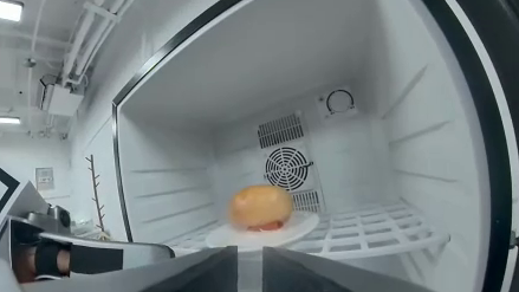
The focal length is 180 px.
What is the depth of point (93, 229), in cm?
176.1
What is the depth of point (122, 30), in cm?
169.7
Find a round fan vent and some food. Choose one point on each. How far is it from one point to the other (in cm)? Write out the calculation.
Round fan vent: pixel (286, 168), depth ~ 32.3 cm
Food: pixel (263, 206), depth ~ 22.1 cm
Gap in the image plane ~ 6.5 cm
Depth gap = 32.3 - 22.1 = 10.2 cm
Straight-line distance = sqrt(gap in the image plane**2 + depth gap**2) = sqrt(6.5**2 + 10.2**2) = 12.1 cm
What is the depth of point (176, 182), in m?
0.31
